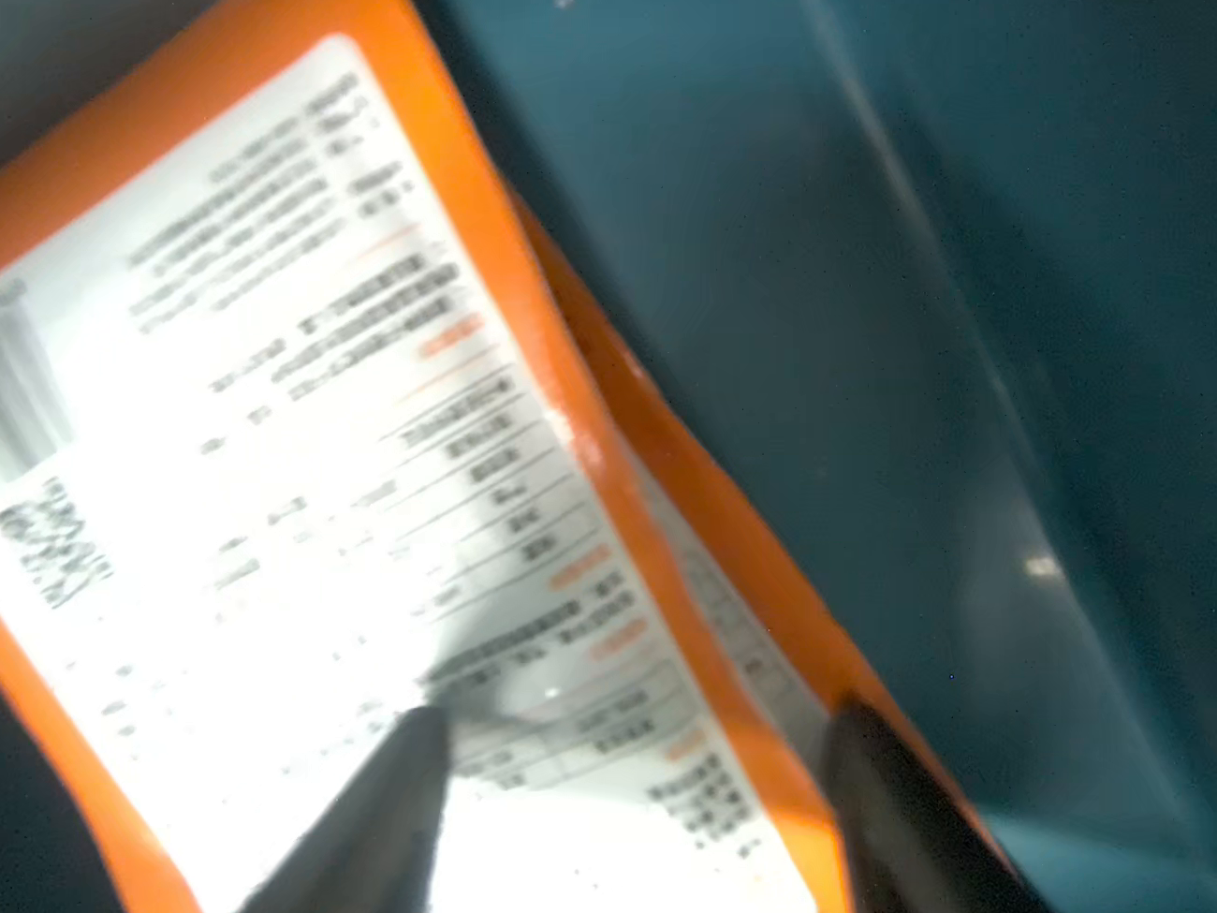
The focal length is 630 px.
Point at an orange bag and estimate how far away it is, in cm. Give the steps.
Location: (209, 411)
Endpoints: (19, 716), (605, 413)
Apparent size = √((605 − 19)² + (716 − 413)²) = 660 px
Real size ≈ 9.6 cm
Distance from the camera = focal length × real size / apparent size = 630 × 9.6 / 660 = 9.2 cm
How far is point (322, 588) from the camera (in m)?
0.09
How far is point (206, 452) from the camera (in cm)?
8.8
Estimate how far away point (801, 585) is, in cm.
9.3
